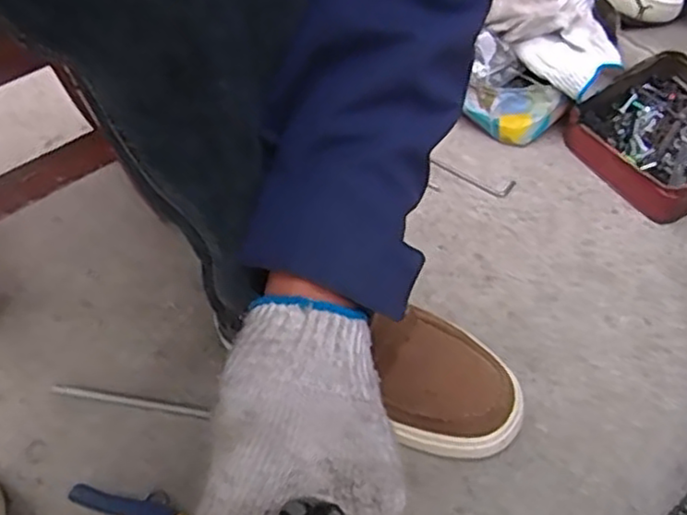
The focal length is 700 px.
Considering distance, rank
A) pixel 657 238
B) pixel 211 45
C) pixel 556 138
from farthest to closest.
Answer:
pixel 556 138
pixel 657 238
pixel 211 45

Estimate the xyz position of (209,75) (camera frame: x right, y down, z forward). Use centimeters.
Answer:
(-5.4, -7.4, 28.7)

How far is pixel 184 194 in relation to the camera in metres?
0.372

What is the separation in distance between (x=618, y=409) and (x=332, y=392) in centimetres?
37.9

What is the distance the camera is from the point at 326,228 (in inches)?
12.07

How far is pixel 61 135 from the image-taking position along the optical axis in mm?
814

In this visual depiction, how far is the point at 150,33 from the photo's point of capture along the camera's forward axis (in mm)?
267

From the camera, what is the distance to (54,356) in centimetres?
66.8

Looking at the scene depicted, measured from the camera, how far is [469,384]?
543 mm

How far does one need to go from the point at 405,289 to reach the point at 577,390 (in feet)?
1.125

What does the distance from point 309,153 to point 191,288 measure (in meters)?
0.405

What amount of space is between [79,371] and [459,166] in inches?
16.66

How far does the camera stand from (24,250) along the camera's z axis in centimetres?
73.8

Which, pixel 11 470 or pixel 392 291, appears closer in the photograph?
pixel 392 291

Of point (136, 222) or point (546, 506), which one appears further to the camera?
point (136, 222)

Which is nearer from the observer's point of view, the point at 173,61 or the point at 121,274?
the point at 173,61

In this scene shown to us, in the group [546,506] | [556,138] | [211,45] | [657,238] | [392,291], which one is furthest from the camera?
[556,138]

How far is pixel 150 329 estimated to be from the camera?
0.669 m

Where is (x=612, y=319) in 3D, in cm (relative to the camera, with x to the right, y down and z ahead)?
(24.7, 5.7, 62.3)

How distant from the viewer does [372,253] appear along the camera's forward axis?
308 millimetres

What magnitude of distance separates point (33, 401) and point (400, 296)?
1.513 feet

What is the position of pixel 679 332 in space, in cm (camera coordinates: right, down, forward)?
(30.1, 6.8, 60.2)

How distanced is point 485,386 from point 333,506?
292 mm
